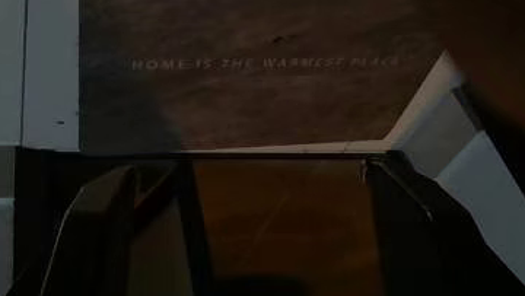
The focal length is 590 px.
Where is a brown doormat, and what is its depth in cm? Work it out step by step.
Position in the image: (206, 54)
Opposite edges: (80, 56), (438, 56)
Size in pixels = 438 − 80 = 358 px
Real size ≈ 51.4 cm
Distance = focal length × real size ÷ size in pixels = 590 × 51.4 ÷ 358 = 84.7 cm
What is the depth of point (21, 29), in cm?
71.6
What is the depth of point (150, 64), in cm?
79.1
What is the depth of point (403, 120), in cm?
97.9
